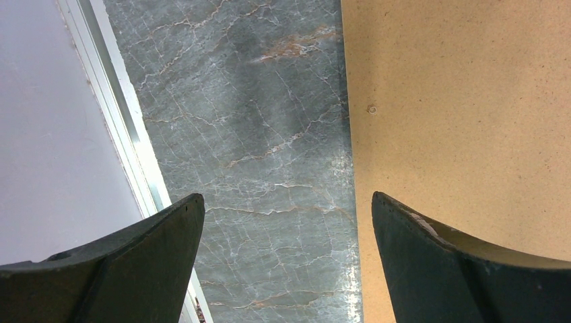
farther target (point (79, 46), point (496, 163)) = point (79, 46)
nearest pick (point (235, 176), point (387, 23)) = point (387, 23)
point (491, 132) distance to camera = 5.7 inches
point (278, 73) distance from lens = 6.4 inches
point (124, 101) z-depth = 8.1 inches
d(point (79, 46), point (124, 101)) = 3.1 inches
